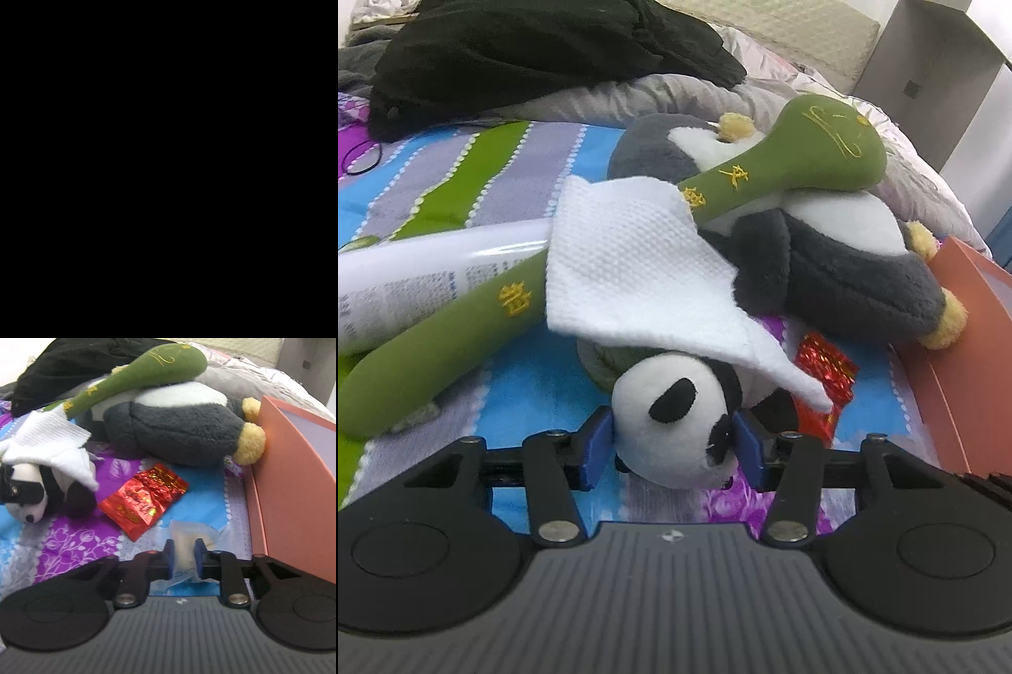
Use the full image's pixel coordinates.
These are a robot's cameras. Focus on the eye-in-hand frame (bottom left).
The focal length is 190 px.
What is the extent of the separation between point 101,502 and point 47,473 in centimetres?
6.6

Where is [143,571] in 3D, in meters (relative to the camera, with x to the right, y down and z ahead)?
(-0.011, 0.027, 0.077)

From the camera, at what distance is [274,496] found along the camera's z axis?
0.505ft

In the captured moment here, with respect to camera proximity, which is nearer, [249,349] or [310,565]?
[310,565]

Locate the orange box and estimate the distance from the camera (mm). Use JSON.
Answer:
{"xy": [295, 482], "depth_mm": 121}

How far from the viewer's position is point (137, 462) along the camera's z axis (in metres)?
0.257

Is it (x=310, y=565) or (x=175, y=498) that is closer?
(x=310, y=565)

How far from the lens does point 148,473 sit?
22.8 cm

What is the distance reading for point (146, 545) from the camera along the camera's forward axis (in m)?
0.184

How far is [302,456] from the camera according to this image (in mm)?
114

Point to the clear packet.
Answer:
(185, 544)

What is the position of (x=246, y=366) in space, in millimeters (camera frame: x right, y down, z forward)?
(377, -695, 714)

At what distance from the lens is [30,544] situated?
16.3 centimetres

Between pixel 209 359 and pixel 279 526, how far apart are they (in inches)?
37.71

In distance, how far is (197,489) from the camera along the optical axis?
0.785 feet

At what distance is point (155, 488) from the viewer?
21.7 centimetres

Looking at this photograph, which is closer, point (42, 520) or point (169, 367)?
point (42, 520)

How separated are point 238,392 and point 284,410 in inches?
10.11

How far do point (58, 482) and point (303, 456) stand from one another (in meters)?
0.211
